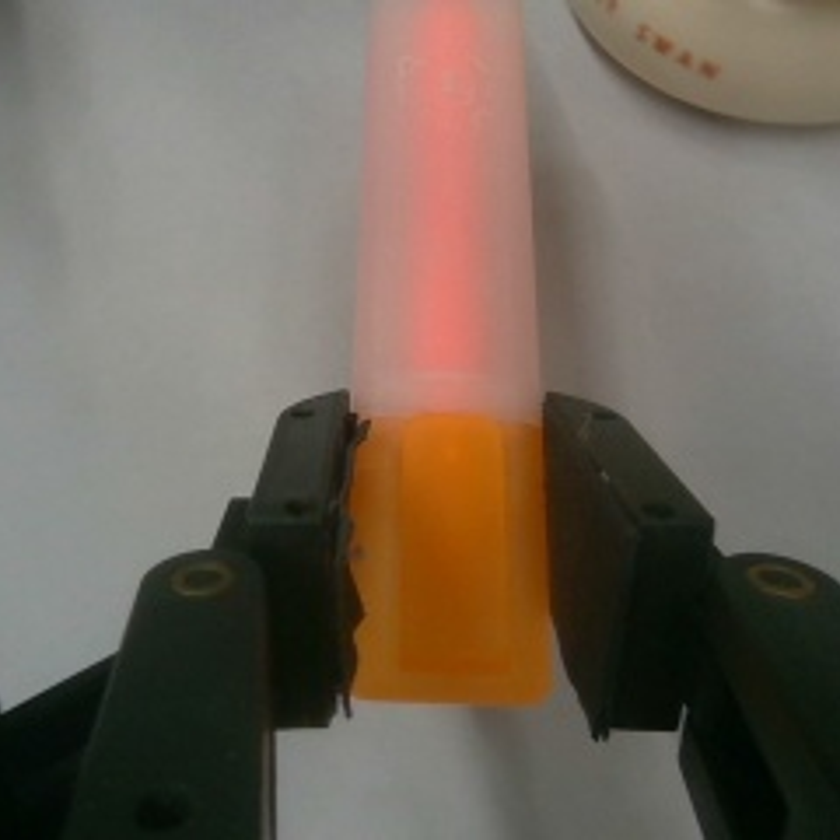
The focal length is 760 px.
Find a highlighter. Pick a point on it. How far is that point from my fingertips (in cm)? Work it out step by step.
Where the fingertips would meet: pixel (430, 464), depth ≈ 11.2 cm
Highlighter: pixel (446, 379), depth ≈ 8.5 cm
Forward = object depth - fingertip depth = 8.5 - 11.2 = -2.7 cm
Right of the fingertips ≈ 0.0 cm
Down from the fingertips ≈ -1.1 cm
Straight-line distance = sqrt(forward^2 + right^2 + down^2) = sqrt((-2.7)^2 + 0.0^2 + (-1.1)^2) = 2.9 cm
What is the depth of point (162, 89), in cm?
18.1
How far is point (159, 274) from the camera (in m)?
0.167
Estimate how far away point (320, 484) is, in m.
0.075
